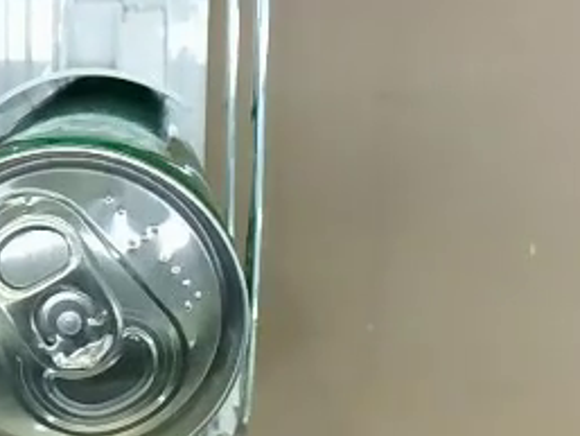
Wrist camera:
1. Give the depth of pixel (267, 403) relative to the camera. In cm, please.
28.0 cm
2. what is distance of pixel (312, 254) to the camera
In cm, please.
26.9 cm
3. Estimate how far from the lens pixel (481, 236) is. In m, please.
0.279 m
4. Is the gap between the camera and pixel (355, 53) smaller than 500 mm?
Yes
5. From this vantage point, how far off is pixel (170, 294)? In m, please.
0.114 m
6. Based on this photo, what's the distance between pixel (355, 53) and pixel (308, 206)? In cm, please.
5.1 cm
